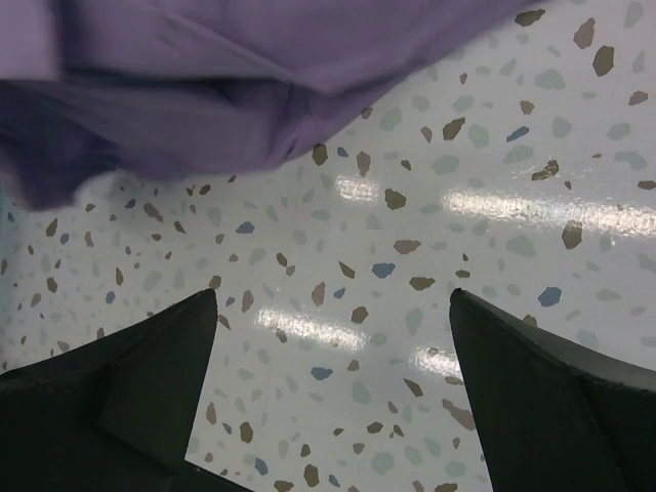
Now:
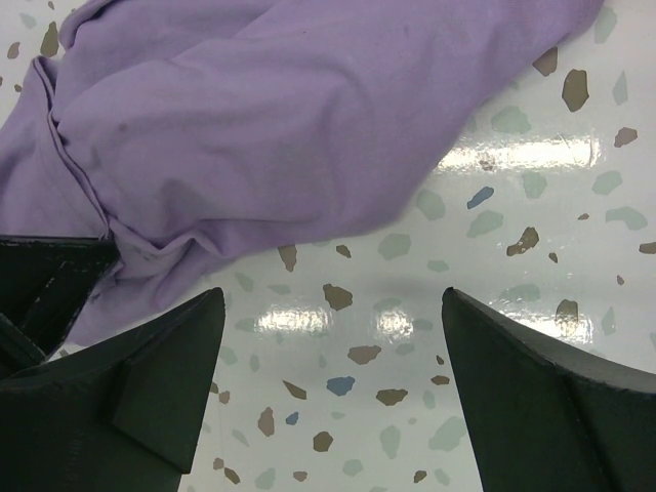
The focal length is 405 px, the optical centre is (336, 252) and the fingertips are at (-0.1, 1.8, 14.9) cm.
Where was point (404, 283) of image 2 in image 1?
[448, 193]
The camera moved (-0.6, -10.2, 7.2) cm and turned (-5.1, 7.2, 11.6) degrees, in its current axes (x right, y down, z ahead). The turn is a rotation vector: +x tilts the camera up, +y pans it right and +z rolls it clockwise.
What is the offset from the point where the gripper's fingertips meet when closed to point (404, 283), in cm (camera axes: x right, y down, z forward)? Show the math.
Same point in image 1: (448, 193)
Lens distortion: small
With the camera's turn undone = (448, 193) rotated by (5.1, -7.2, -11.6) degrees = (379, 141)
Disparity in y = 141 - 283 = -142 px
Pixels from centre = 141 - 252 = -111 px
Depth = (focal length * move down - pixels from centre * move ahead) / disparity = (405 * (-10.2) - (-111) * 7.2) / (-142) = (-4131 - (-799.2)) / (-142) = -3331.8 / (-142) = 23.5 cm
Right of the camera = (x - centre x) * depth / focal length = (404 - 336) * 23.5 / 405 = 3.9 cm
Down from the camera = (y - centre y) * depth / focal length = (283 - 252) * 23.5 / 405 = 1.8 cm
From the fingertips = (right, down, depth) - fingertips = (3.9, 1.8, 23.5) - (-0.1, 1.8, 14.9) = (4.0, 0.0, 8.6) cm
Is that point where the fingertips would close? no
